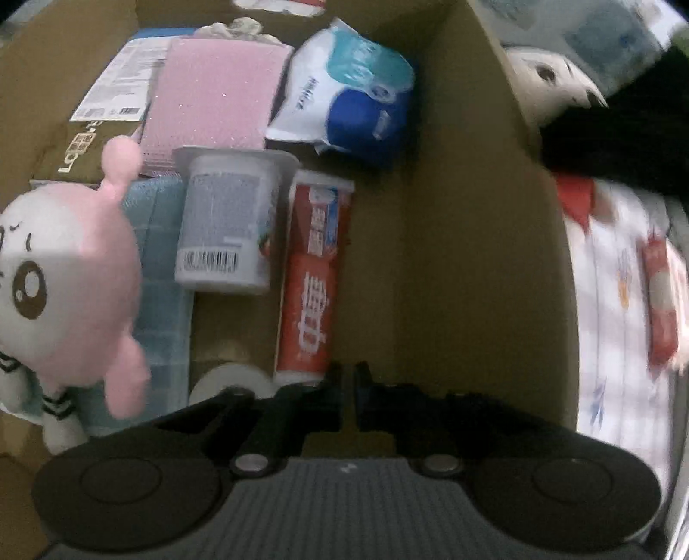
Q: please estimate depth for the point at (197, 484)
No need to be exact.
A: About 5 centimeters.
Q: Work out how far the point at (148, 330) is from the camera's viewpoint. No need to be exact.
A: About 14 centimeters.
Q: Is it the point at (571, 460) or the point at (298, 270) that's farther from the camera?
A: The point at (298, 270).
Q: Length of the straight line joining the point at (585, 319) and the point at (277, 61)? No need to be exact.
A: About 34 centimeters.
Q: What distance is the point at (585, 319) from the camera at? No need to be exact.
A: About 25 centimeters.
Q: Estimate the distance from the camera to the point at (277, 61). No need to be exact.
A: About 18 centimeters.
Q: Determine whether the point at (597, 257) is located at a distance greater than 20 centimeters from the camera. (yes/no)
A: Yes.
